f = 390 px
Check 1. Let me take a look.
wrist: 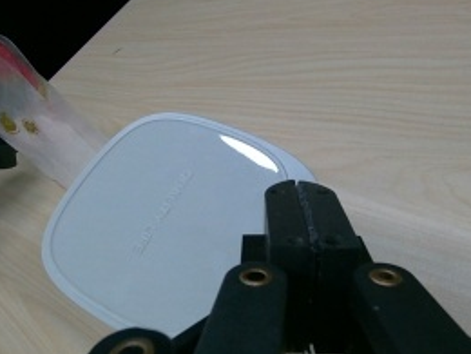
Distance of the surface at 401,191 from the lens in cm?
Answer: Around 23.7cm.
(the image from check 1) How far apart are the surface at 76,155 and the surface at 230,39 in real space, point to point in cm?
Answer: About 26.5cm, straight-line.
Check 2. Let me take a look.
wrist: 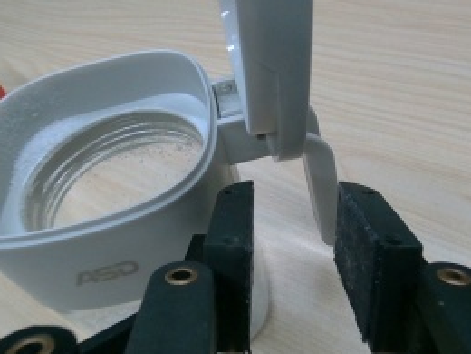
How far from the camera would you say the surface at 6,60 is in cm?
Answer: Around 39.6cm.
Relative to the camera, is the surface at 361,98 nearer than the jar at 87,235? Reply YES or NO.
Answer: NO.
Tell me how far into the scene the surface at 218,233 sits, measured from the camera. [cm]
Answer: Somewhere near 7.8cm.
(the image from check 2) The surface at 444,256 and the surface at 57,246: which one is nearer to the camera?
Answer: Pretty sure it's the surface at 57,246.
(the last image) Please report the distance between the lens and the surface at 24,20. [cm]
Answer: 45.2cm from the camera.
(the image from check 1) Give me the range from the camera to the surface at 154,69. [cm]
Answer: It's about 48.5cm away.
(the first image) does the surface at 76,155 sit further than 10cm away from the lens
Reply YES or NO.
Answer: YES.
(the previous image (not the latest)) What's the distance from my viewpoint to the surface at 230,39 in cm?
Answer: It's about 44.9cm away.
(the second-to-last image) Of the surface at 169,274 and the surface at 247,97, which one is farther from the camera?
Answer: The surface at 247,97 is more distant.
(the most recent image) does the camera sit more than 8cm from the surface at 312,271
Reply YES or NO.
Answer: YES.
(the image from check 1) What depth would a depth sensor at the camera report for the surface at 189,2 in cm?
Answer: I'd estimate 56.9cm.
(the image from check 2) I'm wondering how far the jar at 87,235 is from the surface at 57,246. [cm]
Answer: Roughly 0.8cm.
